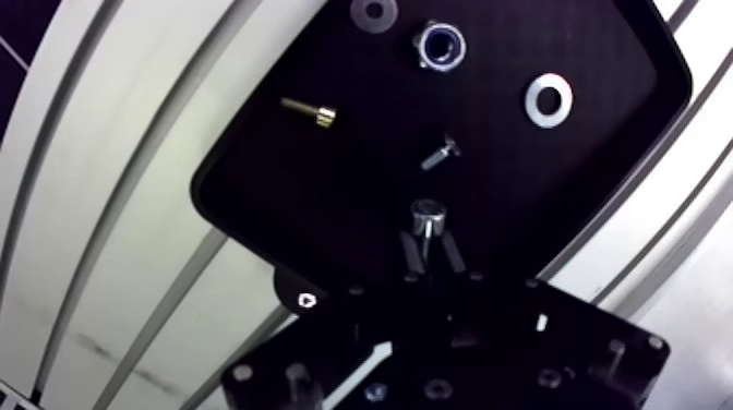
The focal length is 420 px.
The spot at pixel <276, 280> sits 192 millimetres from the camera.
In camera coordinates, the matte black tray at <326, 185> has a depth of 175 millimetres.
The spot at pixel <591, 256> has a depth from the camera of 209 millimetres.
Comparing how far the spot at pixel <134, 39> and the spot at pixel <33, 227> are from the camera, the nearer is the spot at pixel <134, 39>.
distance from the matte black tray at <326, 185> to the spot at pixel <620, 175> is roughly 139 millimetres
